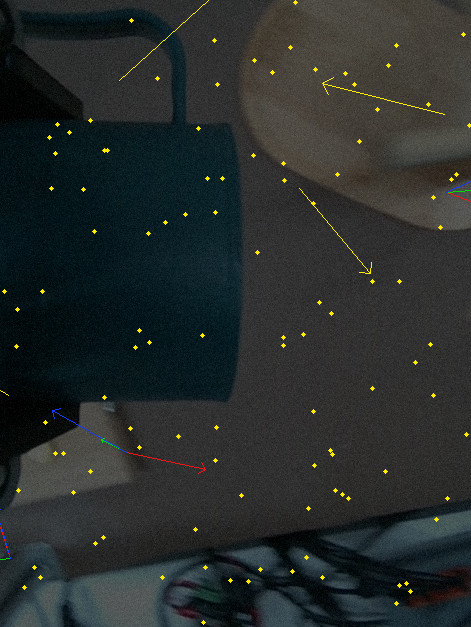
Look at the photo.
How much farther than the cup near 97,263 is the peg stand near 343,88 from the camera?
246 mm.
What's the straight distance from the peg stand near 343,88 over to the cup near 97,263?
303 mm.
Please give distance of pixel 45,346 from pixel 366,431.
350 mm.
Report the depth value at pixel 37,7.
400 mm.
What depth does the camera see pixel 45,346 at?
117 mm.
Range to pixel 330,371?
418 mm.
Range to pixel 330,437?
431 mm.
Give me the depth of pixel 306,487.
445 mm.
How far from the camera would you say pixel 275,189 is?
393 mm.
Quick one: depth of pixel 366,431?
423 mm.
